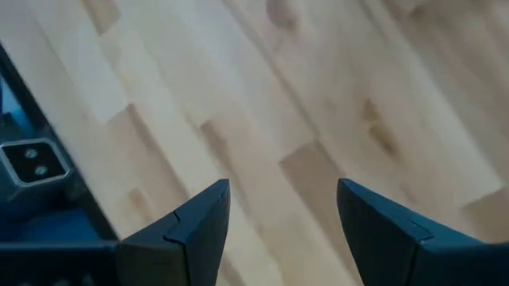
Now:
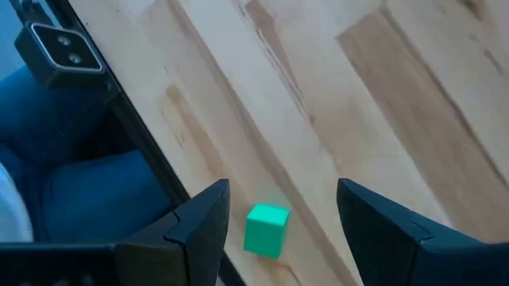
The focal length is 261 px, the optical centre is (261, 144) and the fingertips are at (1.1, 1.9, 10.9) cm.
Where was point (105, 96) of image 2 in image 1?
[70, 194]
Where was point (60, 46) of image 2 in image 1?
[27, 161]
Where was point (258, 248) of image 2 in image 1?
out of view
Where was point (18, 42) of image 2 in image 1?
out of view
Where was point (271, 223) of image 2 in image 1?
out of view
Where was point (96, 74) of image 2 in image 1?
[61, 180]
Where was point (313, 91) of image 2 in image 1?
[260, 207]
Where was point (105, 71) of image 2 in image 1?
[71, 175]
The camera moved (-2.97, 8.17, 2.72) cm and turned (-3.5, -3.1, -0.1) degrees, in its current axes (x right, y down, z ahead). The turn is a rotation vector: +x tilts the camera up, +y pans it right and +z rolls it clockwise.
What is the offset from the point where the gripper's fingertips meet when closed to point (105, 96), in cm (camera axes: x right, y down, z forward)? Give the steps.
In image 1: (70, 194)
Lens distortion: small
Without the rotation = (70, 194) rotated by (3.5, 3.1, 0.1) degrees = (92, 176)
Shift in y = 176 - 96 = 80 px
Pixels from centre = 176 - 144 = 32 px
Depth = (focal length × move down - pixels from centre × move ahead) / shift = (261 × 8.17 - 32 × 2.72) / 80 = (2132.37 - 87.04) / 80 = 2045.33 / 80 = 25.6 cm
Right of the camera ≈ -15.6 cm
Down from the camera ≈ -4.8 cm
From the fingertips = (right, down, depth) - fingertips = (-15.6, -4.8, 25.6) - (1.1, 1.9, 10.9) = (-16.7, -6.7, 14.7) cm
If I closed now, would that point be between the fingertips? no
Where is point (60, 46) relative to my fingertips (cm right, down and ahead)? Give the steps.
In image 1: (27, 161)
Lens distortion: small
Without the rotation = (27, 161) rotated by (3.5, 3.1, 0.1) degrees = (52, 144)
Shift in y = 144 - 46 = 98 px
Pixels from centre = 144 - 144 = 0 px
Depth = (focal length × move down - pixels from centre × move ahead) / shift = (261 × 8.17 - 0 × 2.72) / 98 = (2132.37 - 0) / 98 = 2132.37 / 98 = 21.8 cm
Right of the camera ≈ -17.1 cm
Down from the camera ≈ -8.3 cm
From the fingertips = (right, down, depth) - fingertips = (-17.1, -8.3, 21.8) - (1.1, 1.9, 10.9) = (-18.2, -10.2, 10.9) cm
If I closed now, would that point be between the fingertips? no
